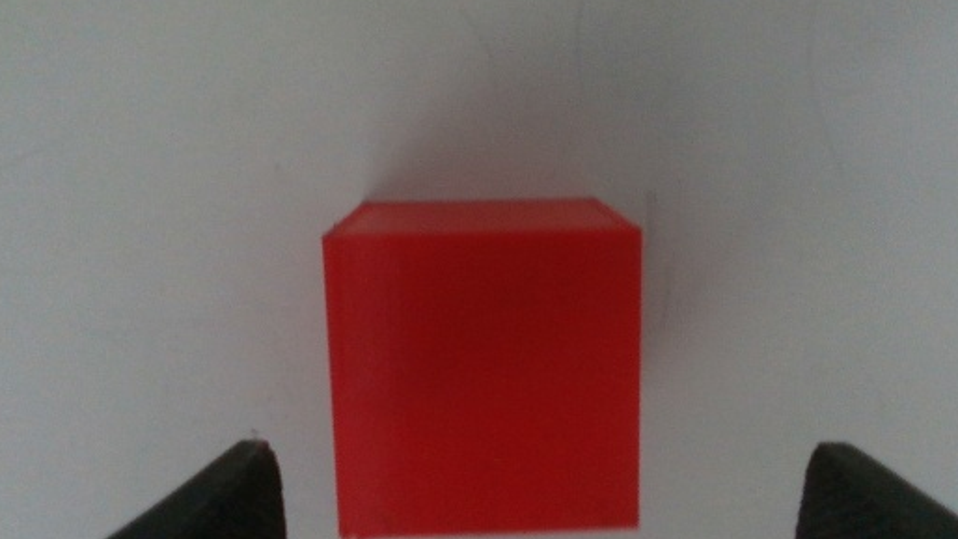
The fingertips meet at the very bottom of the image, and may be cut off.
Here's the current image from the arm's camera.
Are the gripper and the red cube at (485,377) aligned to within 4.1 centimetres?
Yes
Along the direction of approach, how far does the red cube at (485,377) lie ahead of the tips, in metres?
0.014 metres
